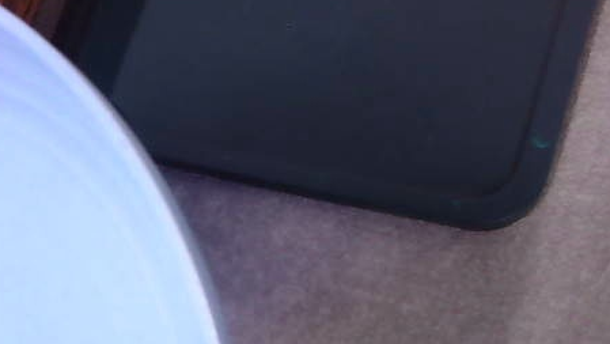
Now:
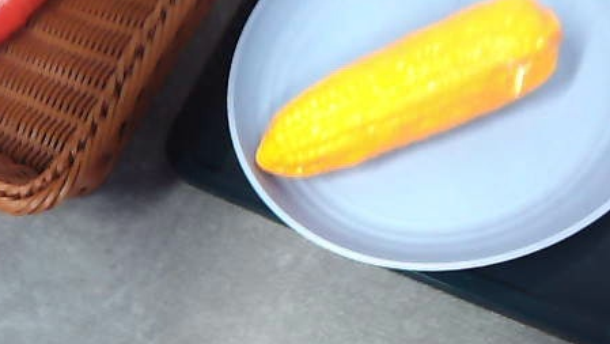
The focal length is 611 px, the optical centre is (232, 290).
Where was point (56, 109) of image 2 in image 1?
out of view
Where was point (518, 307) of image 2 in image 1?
[370, 197]
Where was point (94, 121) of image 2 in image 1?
out of view
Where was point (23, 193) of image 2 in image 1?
out of view
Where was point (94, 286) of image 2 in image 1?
out of view
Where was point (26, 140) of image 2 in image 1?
out of view
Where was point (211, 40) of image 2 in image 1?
out of view
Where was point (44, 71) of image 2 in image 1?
out of view
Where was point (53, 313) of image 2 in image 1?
out of view
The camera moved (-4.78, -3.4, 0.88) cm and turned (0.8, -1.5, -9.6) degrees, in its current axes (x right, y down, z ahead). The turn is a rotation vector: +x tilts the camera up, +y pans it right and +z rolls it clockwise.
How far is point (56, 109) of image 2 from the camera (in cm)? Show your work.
In image 1: out of view, so can't triangulate
Estimated depth ≈ 37.1 cm
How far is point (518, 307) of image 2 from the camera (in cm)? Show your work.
In image 1: (370, 197)
Lens distortion: small
Corrected for the turn = (370, 197) rotated by (-0.8, 1.5, 9.6) degrees = (400, 231)
Parallax in x = 400 − 518 = -118 px
Pixels from centre = 400 − 232 = 168 px
Depth = (focal length × move right − pixels from centre × move ahead) / parallax = (611 × (-4.78) − 168 × 0.88) / (-118) = (-2920.58 − 147.84) / (-118) = -3068.42 / (-118) = 26.0 cm
